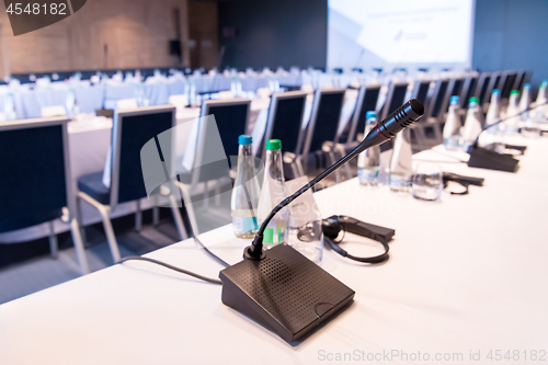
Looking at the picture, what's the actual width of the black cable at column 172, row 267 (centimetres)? 0.6
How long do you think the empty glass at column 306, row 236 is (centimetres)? 9.6
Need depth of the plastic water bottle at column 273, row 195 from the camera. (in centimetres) 112.2
